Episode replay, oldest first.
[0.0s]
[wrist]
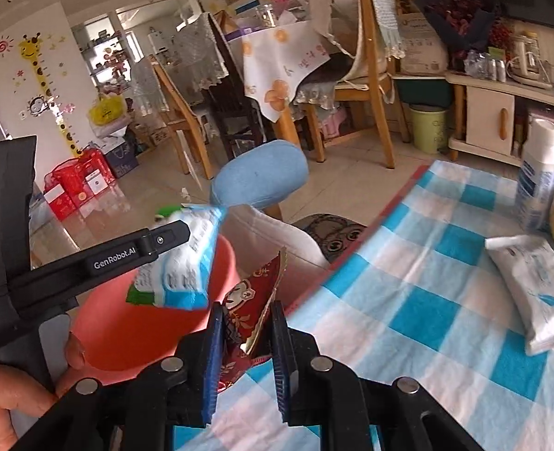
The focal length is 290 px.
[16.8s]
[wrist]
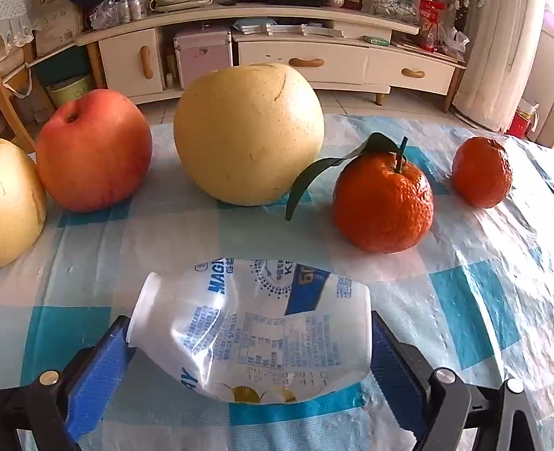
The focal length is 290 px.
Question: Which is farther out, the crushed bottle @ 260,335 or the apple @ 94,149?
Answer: apple

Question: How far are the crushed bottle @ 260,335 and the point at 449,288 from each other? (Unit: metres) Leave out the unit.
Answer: 0.11

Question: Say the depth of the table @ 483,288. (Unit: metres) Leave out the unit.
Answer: 0.13

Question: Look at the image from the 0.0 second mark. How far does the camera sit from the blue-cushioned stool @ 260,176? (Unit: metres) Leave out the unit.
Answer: 0.61

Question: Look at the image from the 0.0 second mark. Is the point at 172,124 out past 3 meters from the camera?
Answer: No.

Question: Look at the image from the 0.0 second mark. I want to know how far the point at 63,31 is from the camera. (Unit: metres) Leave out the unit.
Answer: 1.91

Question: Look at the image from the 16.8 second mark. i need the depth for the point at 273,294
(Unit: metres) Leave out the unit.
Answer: 0.10

